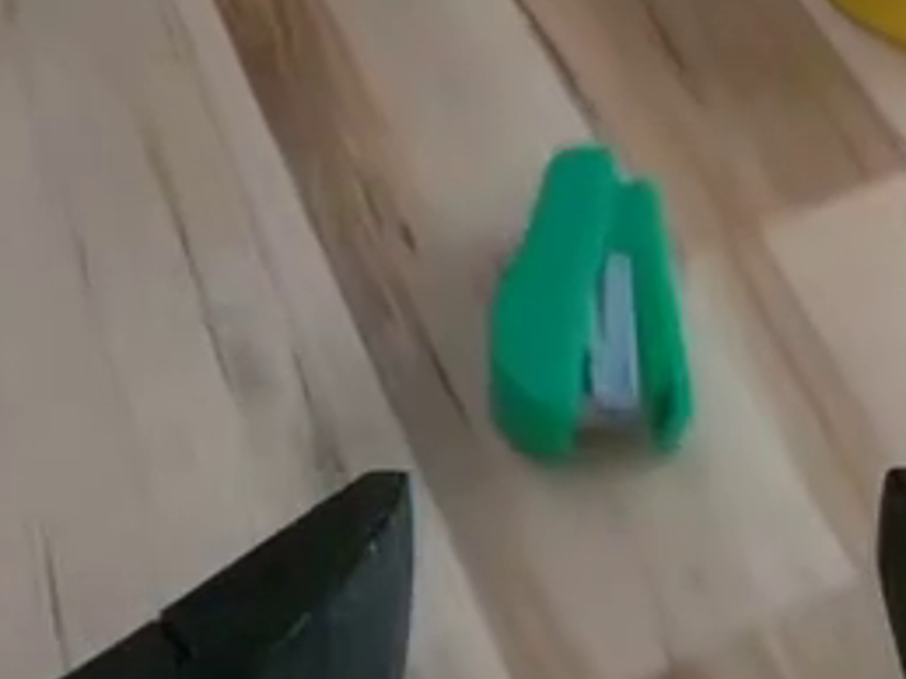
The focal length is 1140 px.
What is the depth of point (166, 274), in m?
0.159
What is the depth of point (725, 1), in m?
0.189
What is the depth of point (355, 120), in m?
0.174
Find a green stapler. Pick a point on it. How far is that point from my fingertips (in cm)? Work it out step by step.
Where the fingertips would meet: pixel (672, 515), depth ≈ 10.9 cm
Green stapler: pixel (589, 313), depth ≈ 14.0 cm
Ahead = object depth - fingertip depth = 14.0 - 10.9 = 3.1 cm
Right of the fingertips ≈ -0.7 cm
Down from the fingertips ≈ -2.0 cm
Total distance = √(ahead² + right² + down²) = √(3.1² + (-0.7)² + (-2.0)²) = 3.8 cm
